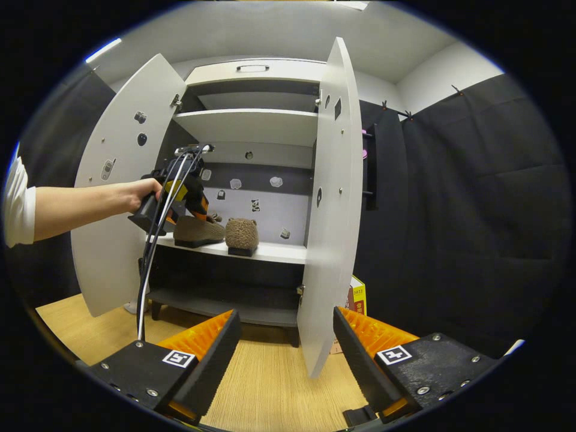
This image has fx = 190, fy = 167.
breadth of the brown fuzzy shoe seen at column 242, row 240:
7.0 cm
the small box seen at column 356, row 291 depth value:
43.4 cm
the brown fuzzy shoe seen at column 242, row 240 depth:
40.0 cm
